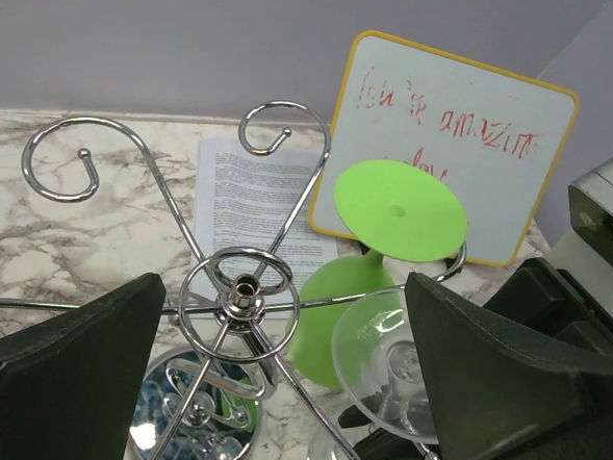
Depth ordering question: pixel 297,76 in front of pixel 265,425 relative to the camera? no
What's the spatial distance between pixel 489,73 and pixel 262,181? A rough figure will do. Reply in plain English. A straight line from pixel 489,73 to pixel 262,181 would be 36 cm long.
If I'm looking through this camera, how far away is pixel 556,37? A rough figure will do. Reply in plain English. The picture puts pixel 556,37 at a depth of 73 cm.
